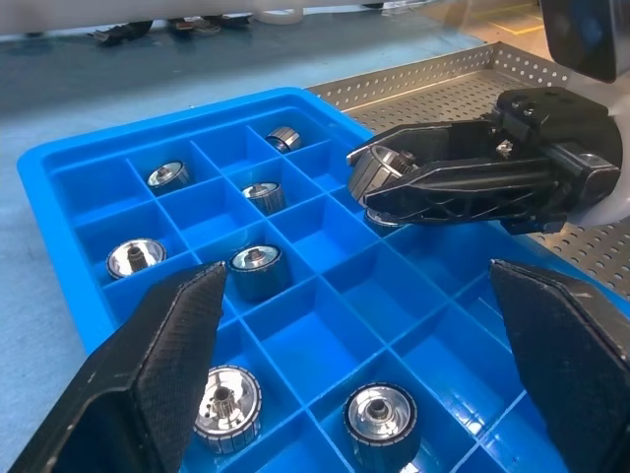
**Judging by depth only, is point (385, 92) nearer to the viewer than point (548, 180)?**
Nope

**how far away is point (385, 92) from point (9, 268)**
~0.423 metres

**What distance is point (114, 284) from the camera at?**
~0.206 metres

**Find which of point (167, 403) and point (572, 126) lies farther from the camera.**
Point (572, 126)

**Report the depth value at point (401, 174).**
~0.163 metres

